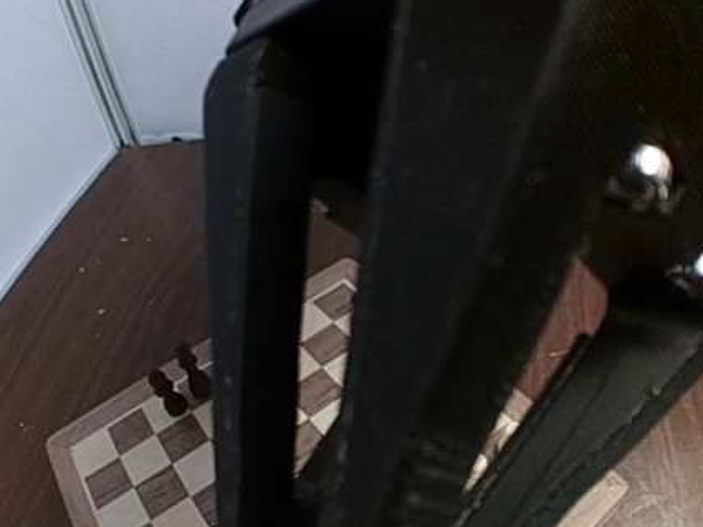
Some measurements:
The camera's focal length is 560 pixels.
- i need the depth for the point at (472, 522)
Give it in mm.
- Roughly 64mm.
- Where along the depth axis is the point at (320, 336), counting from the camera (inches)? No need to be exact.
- Close to 16in.
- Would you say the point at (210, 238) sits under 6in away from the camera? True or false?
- true
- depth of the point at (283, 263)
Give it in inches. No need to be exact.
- 3in.
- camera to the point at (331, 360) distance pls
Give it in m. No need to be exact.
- It's 0.38m away.
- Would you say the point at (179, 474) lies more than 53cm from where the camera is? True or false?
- false
